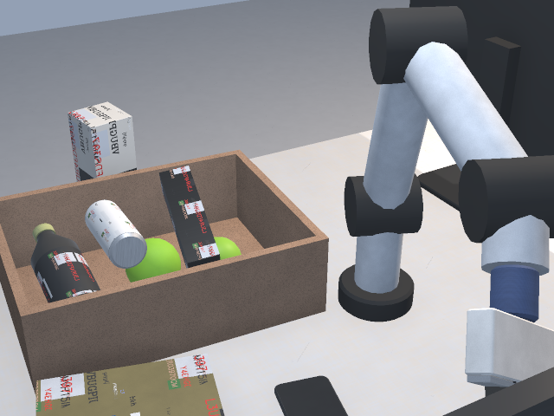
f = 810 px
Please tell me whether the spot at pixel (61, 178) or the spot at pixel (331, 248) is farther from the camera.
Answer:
the spot at pixel (61, 178)
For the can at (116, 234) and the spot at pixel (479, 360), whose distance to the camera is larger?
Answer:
the can at (116, 234)
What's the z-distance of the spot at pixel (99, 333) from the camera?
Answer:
about 983 millimetres
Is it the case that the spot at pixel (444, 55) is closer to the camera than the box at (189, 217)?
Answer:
yes
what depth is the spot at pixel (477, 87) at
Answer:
about 820 millimetres
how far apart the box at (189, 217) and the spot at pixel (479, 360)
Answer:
about 540 millimetres
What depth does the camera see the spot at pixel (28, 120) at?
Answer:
about 4031 millimetres
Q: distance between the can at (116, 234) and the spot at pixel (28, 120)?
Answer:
about 3157 millimetres
